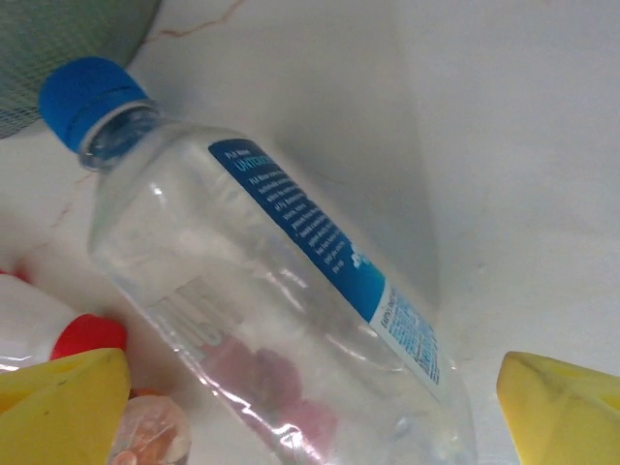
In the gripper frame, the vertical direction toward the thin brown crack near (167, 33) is up.
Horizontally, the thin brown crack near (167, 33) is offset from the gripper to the left.
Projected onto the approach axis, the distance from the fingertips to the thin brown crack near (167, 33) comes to 8.6cm.
